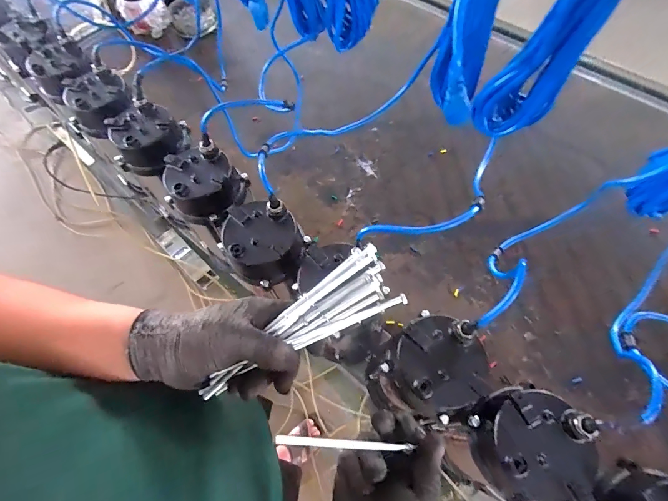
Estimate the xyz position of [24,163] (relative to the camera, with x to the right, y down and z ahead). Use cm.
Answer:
(-169.4, -47.3, 192.0)

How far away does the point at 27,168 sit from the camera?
1929 millimetres

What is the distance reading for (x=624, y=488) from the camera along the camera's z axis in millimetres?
403

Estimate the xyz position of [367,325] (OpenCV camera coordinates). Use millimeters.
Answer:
(64, 144, 677)

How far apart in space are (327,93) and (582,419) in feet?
3.25

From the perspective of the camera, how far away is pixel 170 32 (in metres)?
1.11

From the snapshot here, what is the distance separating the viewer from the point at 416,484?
328mm

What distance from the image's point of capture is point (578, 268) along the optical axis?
735mm

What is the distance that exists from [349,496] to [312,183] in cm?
67.2

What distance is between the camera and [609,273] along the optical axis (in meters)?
0.72

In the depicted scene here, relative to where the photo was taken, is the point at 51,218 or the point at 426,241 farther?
the point at 51,218

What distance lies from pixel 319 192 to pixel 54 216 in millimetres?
1706

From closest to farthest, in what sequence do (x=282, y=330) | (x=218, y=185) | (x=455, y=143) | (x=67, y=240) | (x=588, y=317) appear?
(x=282, y=330)
(x=218, y=185)
(x=588, y=317)
(x=455, y=143)
(x=67, y=240)

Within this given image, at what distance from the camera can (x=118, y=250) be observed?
170.6 cm

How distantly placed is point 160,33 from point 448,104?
1136 mm

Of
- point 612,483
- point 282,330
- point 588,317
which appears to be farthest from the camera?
point 588,317

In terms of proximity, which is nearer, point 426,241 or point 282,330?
point 282,330

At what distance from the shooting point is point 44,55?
28.29 inches

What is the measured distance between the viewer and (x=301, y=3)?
62.1 centimetres

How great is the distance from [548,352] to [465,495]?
0.72m

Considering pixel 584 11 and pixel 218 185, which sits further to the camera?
pixel 218 185

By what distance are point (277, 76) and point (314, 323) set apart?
2.950 feet

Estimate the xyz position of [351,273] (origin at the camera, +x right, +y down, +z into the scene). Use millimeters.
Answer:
(17, 22, 345)
